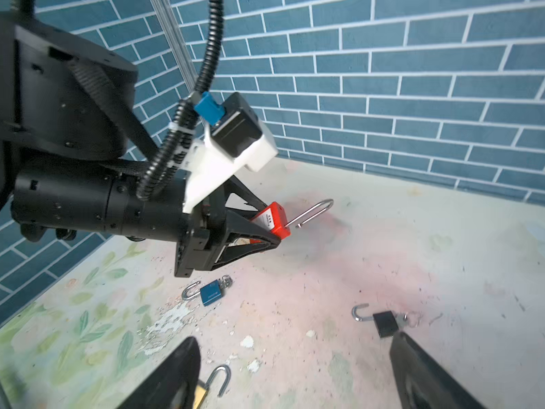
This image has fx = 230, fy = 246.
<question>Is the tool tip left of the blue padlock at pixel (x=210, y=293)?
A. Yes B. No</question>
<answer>B</answer>
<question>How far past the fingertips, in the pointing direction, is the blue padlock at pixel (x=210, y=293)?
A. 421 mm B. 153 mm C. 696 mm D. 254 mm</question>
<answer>D</answer>
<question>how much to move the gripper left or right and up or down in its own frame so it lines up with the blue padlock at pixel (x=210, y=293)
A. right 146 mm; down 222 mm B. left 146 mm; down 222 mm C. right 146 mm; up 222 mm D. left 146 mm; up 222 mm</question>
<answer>B</answer>
